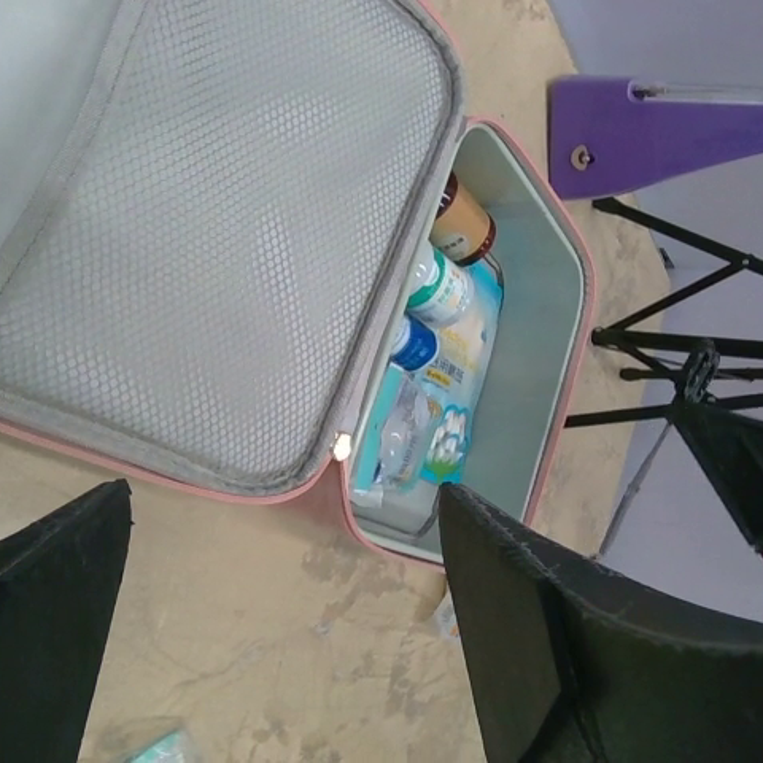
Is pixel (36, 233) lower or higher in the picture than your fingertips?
higher
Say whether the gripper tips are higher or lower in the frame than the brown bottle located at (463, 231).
lower
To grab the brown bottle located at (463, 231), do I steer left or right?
right
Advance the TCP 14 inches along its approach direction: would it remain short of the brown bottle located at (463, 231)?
no
